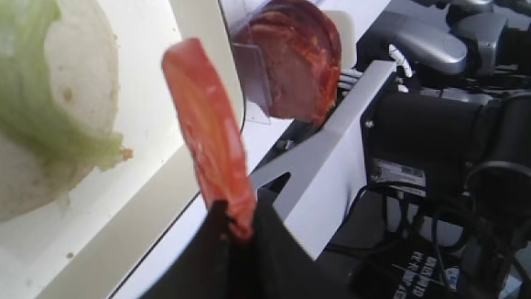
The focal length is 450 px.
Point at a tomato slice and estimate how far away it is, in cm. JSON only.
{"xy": [211, 138], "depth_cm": 10.7}
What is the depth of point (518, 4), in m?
1.174
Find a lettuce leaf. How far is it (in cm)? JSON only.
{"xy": [9, 41], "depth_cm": 13.5}
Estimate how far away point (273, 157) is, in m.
0.439
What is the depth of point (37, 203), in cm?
16.9
